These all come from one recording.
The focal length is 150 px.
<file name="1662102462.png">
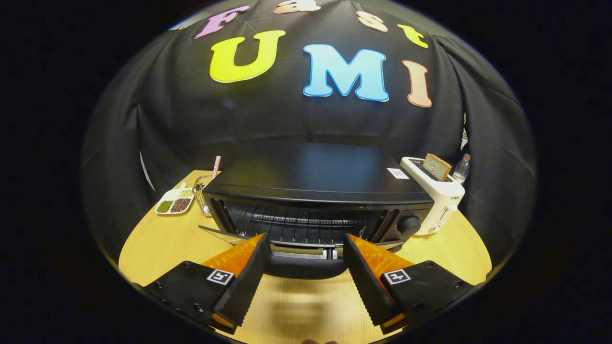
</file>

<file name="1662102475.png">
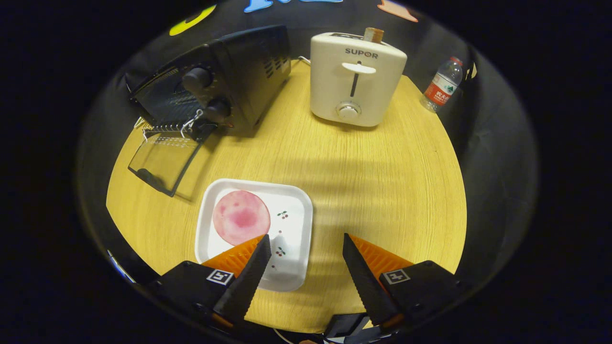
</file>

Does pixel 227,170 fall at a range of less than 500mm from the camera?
Yes.
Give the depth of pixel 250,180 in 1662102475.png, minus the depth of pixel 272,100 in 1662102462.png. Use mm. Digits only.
-312
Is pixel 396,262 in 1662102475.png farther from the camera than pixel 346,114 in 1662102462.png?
No.
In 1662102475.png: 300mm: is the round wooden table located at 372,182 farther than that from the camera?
No.
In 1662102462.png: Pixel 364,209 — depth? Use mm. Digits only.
163
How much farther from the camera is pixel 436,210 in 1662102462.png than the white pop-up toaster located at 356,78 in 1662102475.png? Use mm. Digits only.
78
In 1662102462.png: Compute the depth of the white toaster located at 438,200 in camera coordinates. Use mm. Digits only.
233
